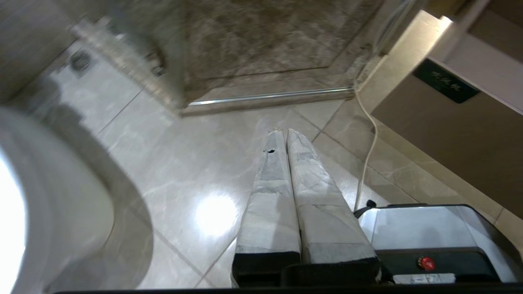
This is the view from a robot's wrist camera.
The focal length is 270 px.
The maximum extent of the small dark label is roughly 3.9in.
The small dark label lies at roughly 18.0in from the camera.
